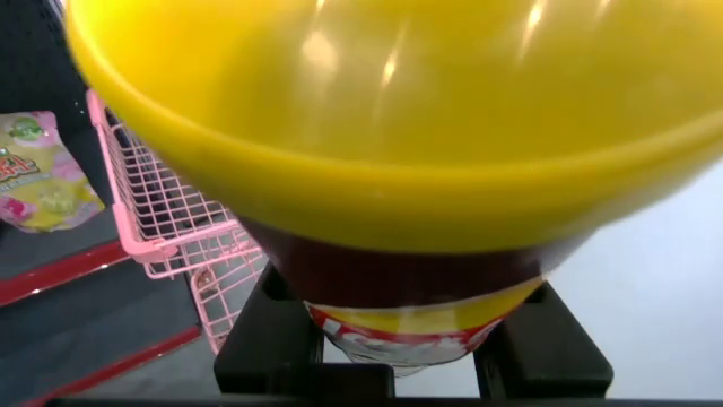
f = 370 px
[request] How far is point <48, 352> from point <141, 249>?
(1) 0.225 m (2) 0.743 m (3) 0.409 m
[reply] (2) 0.743 m
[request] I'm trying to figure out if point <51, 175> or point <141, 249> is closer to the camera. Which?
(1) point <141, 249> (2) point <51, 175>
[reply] (1) point <141, 249>
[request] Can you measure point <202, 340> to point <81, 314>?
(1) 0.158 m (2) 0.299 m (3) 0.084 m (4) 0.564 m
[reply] (2) 0.299 m
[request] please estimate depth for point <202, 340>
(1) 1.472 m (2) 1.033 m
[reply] (2) 1.033 m
